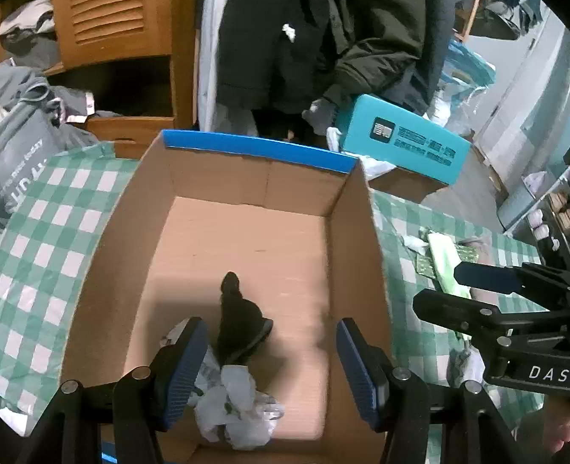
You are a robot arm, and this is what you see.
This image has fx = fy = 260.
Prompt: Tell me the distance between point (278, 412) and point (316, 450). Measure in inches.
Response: 2.4

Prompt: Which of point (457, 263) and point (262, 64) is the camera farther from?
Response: point (262, 64)

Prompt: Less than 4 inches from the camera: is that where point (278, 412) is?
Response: No

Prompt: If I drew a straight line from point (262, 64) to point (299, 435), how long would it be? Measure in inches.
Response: 24.0

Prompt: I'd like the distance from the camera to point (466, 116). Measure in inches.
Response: 20.9

